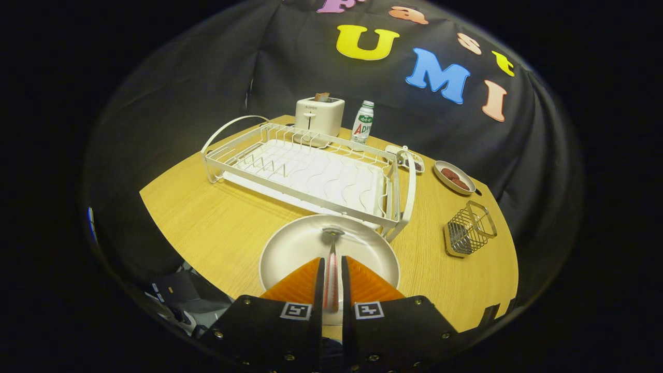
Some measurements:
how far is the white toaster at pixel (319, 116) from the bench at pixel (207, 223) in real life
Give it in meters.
around 0.415 m
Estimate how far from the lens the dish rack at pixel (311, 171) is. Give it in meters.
around 0.398 m
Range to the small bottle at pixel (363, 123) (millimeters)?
around 482 mm
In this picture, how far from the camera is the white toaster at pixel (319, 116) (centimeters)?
around 43.8 cm
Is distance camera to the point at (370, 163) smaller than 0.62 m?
yes
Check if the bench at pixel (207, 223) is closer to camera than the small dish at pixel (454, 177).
yes
